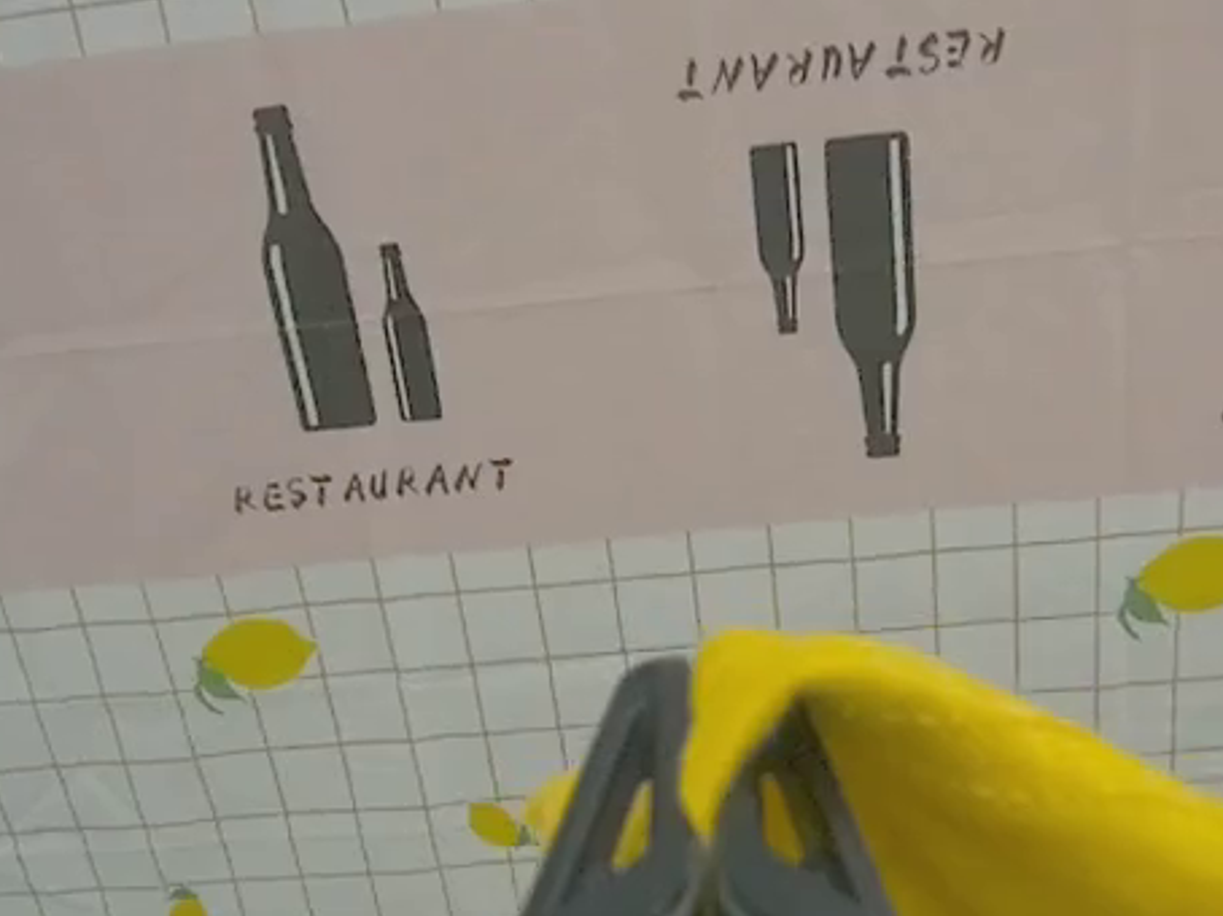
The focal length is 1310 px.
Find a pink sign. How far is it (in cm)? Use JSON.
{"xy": [1043, 216], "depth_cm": 72.4}
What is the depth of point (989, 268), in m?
0.735
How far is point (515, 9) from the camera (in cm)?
68.7
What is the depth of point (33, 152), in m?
0.719
